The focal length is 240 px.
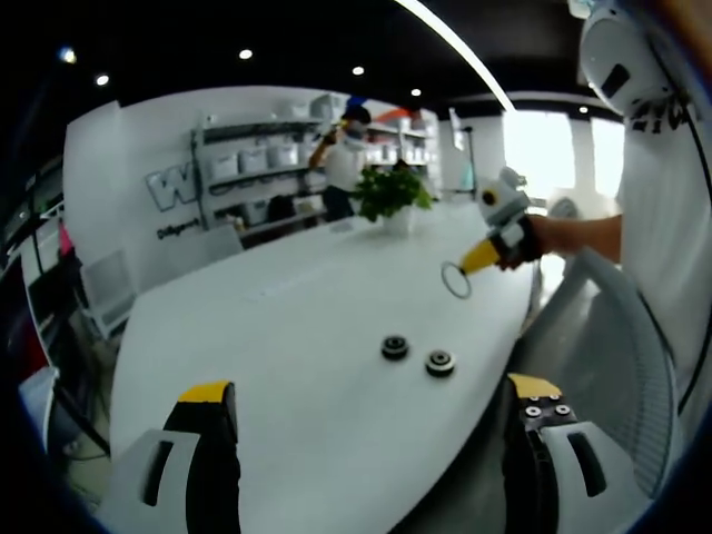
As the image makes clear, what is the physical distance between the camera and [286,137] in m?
2.52

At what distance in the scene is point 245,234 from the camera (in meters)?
2.07

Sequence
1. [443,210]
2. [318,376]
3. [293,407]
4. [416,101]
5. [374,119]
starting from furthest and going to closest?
[416,101] > [374,119] > [443,210] > [318,376] > [293,407]

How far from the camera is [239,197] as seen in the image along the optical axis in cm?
237.3

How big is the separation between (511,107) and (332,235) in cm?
491.4

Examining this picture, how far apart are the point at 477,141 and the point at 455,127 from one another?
3.52 metres

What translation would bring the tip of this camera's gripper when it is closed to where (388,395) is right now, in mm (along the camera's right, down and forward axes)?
(29, 103, 166)

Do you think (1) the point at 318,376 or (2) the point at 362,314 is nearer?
(1) the point at 318,376

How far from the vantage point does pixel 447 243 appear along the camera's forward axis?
0.84 m

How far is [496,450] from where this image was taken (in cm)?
17.6

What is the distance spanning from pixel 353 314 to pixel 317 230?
0.92 m

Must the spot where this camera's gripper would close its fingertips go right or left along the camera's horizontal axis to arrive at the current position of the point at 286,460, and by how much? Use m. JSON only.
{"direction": "left", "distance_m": 0.091}

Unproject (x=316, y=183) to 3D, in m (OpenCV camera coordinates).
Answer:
(-0.641, -1.219, 3.014)

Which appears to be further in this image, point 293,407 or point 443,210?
point 443,210

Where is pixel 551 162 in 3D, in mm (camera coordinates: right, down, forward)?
(3799, -2227, 3288)

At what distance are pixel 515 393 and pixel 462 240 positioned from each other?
2.794 ft

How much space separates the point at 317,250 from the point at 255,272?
0.27m

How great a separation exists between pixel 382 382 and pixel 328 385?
7.6 cm

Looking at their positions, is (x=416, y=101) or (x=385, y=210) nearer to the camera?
(x=385, y=210)

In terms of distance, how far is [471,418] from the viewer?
22.4cm

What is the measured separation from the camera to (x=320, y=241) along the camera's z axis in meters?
1.07

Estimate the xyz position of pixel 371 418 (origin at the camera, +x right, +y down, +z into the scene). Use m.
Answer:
(0.009, 0.177, 0.249)

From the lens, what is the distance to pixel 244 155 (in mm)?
1778

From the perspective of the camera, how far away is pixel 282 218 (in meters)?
2.33

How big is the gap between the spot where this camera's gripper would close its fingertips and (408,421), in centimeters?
17.8

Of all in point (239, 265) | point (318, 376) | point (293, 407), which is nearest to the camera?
point (293, 407)

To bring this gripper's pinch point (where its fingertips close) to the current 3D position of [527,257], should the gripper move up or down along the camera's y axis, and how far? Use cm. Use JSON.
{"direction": "up", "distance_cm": 8.2}
